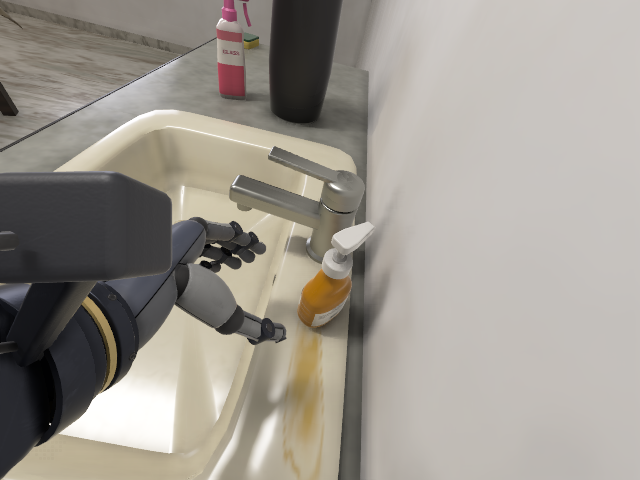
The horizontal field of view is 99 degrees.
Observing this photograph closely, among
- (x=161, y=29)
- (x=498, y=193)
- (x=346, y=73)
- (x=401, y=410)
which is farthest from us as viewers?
(x=161, y=29)

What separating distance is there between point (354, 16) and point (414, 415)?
11.259 ft

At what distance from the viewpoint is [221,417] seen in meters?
0.36

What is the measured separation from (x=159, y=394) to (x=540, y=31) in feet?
1.72

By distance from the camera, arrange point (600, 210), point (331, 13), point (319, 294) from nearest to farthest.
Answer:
1. point (600, 210)
2. point (319, 294)
3. point (331, 13)

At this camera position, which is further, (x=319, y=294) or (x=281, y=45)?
(x=281, y=45)

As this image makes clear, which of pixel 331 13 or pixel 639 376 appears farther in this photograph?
pixel 331 13

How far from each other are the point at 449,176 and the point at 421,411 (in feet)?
0.56

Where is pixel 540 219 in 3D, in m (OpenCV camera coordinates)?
(0.097, -0.009, 0.120)

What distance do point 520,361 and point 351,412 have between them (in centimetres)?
23.1

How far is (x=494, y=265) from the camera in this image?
0.467 feet

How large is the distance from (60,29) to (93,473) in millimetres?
4520

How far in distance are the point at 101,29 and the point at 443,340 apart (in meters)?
4.53

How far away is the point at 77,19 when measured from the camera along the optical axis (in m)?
3.01

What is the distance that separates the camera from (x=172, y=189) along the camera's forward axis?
647mm

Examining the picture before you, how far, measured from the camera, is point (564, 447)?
0.09 m

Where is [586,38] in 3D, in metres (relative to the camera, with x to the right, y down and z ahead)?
(0.115, -0.087, 0.117)

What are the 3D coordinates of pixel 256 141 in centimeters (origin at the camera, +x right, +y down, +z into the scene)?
(-14.3, -22.1, 61.2)

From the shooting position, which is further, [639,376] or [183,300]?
[183,300]

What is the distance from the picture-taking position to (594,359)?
0.09 metres

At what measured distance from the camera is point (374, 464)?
0.767 ft

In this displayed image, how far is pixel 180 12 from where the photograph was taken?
9.356 feet

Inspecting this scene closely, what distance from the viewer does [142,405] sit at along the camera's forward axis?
0.36m
